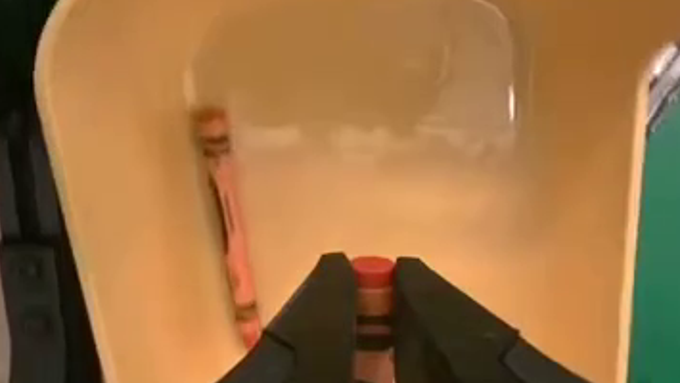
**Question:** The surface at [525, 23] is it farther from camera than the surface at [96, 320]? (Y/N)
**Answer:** Y

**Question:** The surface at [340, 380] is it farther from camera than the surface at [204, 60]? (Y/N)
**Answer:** N

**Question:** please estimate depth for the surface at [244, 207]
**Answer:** about 21.0cm

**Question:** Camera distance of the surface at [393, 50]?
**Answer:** about 20.0cm

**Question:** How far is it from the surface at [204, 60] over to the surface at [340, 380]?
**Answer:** about 14.9cm

